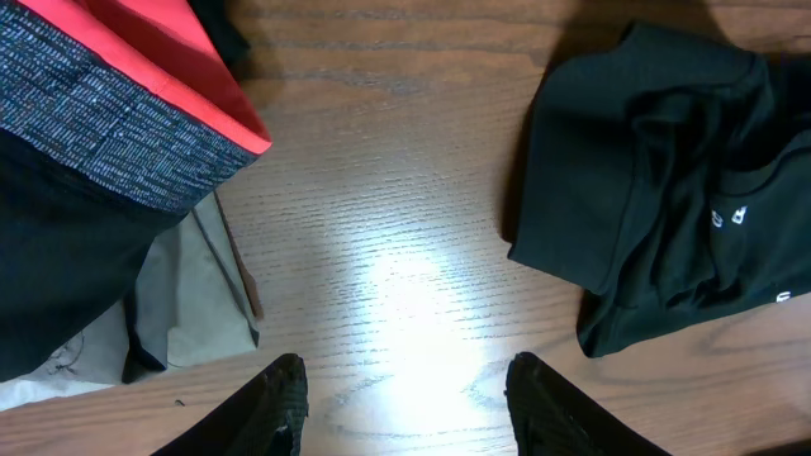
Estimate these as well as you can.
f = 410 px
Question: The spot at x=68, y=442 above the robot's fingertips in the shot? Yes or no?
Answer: No.

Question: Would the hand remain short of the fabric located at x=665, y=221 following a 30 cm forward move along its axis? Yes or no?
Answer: No.

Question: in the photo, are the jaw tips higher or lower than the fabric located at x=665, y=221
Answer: Lower.

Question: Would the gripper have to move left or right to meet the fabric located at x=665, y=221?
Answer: Right.

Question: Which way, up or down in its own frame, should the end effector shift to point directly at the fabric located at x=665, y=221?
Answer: Down.

